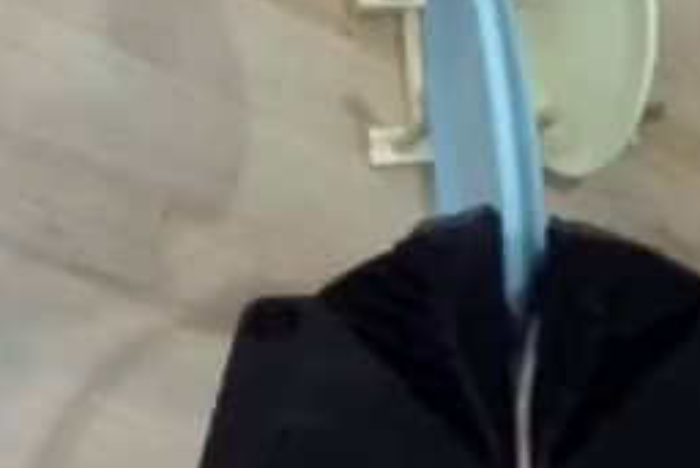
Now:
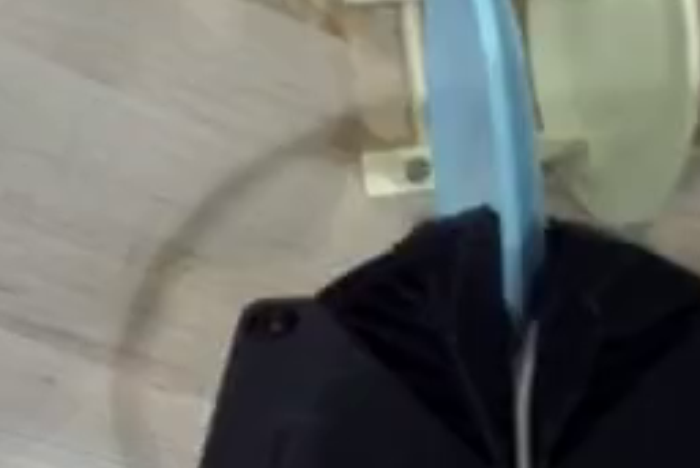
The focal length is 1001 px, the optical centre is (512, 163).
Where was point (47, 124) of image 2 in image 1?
[106, 96]
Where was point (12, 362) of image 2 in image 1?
[62, 297]
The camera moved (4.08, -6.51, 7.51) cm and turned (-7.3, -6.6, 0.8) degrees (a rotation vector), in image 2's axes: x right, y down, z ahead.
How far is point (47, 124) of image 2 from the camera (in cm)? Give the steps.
Match in image 1: (106, 96)
Lens distortion: small
Corrected for the turn = (106, 96) rotated by (7.3, 6.6, -0.8) degrees = (228, -24)
Shift in x = 228 − 47 = 181 px
Pixels from centre = 228 − 512 = -284 px
Depth = (focal length × move right − pixels from centre × move ahead) / shift = (1001 × 4.08 − (-284) × 7.51) / 181 = (4084.08 − (-2132.84)) / 181 = 6216.92 / 181 = 34.3 cm
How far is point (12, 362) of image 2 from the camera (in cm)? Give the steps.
Match in image 1: (62, 297)
Lens distortion: small
Corrected for the turn = (62, 297) rotated by (7.3, 6.6, -0.8) degrees = (199, 171)
Shift in y = 171 − 362 = -191 px
Pixels from centre = 171 − 163 = 8 px
Depth = (focal length × move down − pixels from centre × move ahead) / shift = (1001 × (-6.51) − 8 × 7.51) / (-191) = (-6516.51 − 60.08) / (-191) = -6576.59 / (-191) = 34.4 cm
